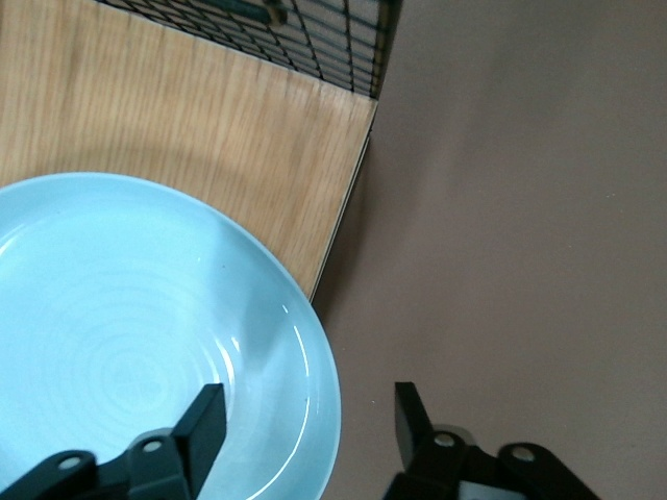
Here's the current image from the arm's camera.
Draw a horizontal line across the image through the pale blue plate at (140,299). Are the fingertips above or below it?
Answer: Below.
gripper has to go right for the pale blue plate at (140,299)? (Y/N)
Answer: N.
